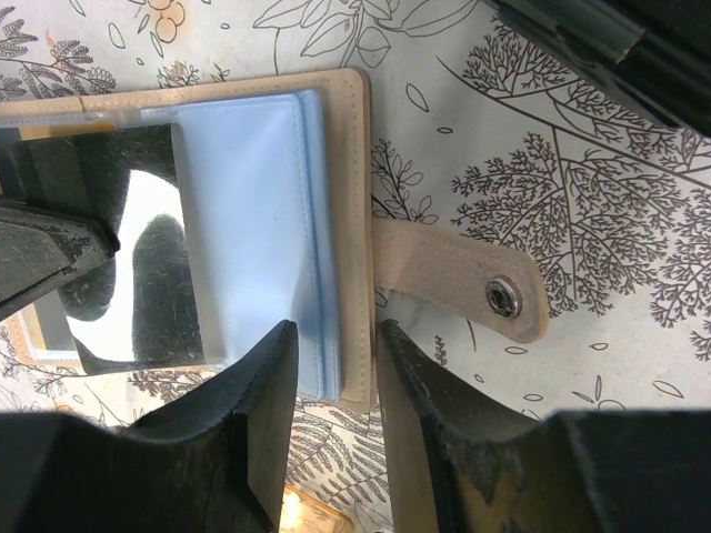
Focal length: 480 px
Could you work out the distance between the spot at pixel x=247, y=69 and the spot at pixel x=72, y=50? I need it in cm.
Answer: roughly 7.3 centimetres
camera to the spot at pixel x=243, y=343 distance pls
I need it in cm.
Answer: Estimated at 16.4 centimetres.
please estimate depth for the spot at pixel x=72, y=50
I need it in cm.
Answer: 16.6 centimetres or so.
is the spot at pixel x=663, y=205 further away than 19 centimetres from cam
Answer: nope
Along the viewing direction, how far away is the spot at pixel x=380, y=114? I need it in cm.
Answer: Looks like 13.2 centimetres.
